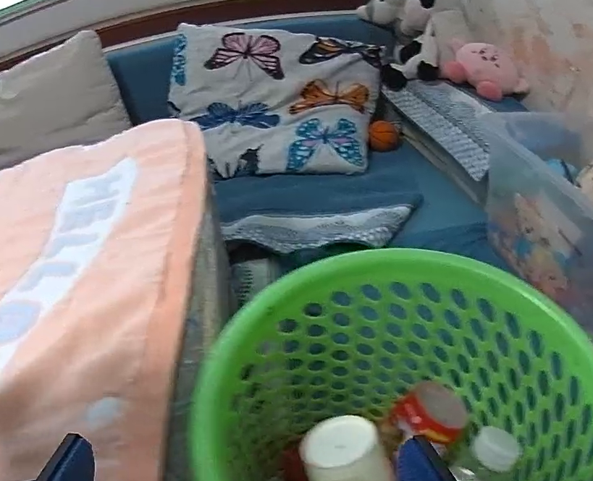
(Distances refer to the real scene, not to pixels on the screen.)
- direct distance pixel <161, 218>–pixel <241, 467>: 248 mm
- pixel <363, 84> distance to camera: 1209 mm
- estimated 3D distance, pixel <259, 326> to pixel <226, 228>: 669 mm
